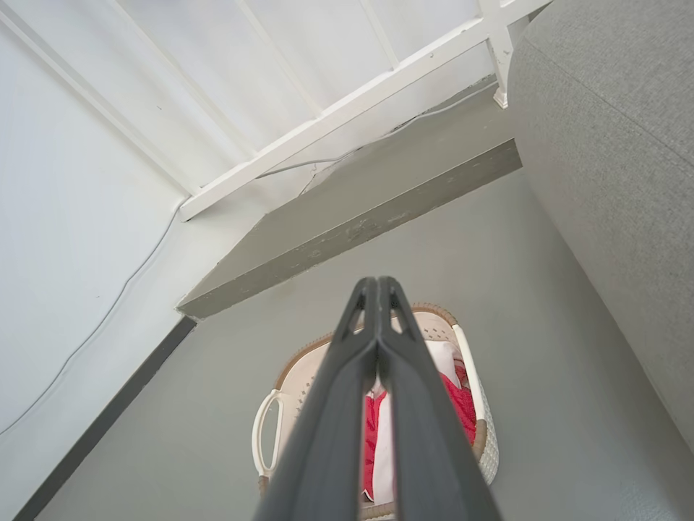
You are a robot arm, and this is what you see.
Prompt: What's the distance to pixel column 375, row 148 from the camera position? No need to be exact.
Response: Roughly 96 cm.

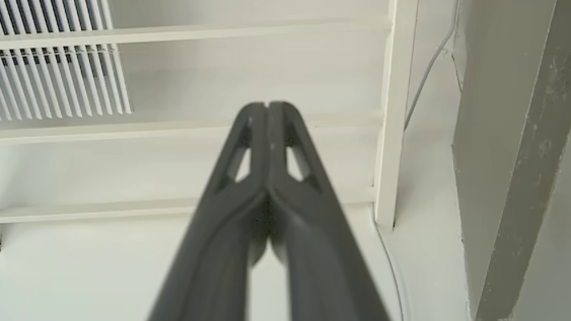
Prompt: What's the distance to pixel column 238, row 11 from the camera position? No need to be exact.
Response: Roughly 101 cm.

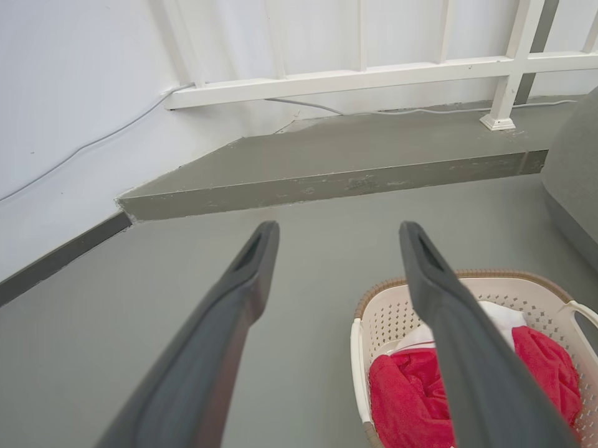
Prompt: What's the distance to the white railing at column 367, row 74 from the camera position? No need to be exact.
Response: Roughly 67 cm.

